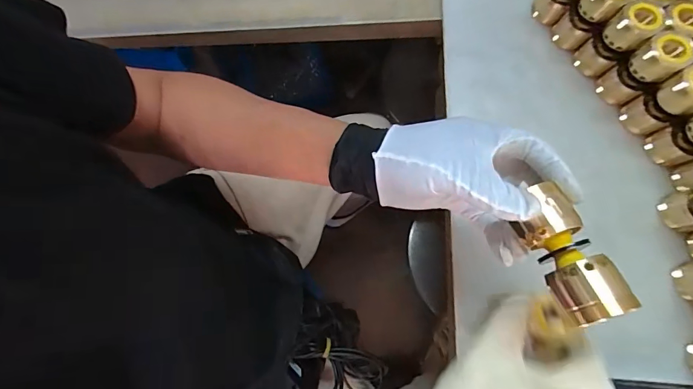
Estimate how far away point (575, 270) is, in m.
0.24
